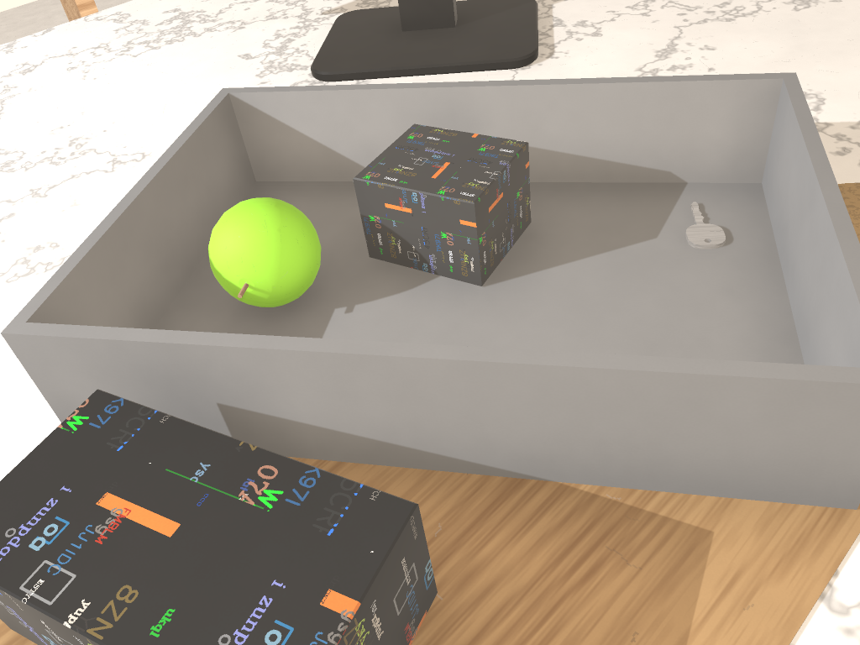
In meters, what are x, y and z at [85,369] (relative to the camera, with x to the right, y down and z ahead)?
(-0.163, 0.022, 0.351)

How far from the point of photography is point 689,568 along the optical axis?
0.30 m

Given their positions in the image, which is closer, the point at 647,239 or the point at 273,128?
the point at 647,239

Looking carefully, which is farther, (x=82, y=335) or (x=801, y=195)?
(x=801, y=195)

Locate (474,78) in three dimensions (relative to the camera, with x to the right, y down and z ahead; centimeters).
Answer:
(4.1, -22.3, 67.5)

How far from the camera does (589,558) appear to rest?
30.6cm

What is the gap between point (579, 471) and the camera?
12.93 inches

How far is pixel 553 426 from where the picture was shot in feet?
1.02

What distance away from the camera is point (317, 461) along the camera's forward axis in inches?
14.24

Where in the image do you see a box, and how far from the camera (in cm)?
(446, 201), 41.3 cm

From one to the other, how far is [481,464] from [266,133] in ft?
1.05

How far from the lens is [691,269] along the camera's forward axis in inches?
17.03

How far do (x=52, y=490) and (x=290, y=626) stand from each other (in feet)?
0.39

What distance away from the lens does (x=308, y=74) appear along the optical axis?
0.73m

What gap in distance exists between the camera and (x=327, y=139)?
53.4 cm

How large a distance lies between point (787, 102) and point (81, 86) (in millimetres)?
679

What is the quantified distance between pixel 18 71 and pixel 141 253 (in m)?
0.55

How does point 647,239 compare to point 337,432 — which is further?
point 647,239
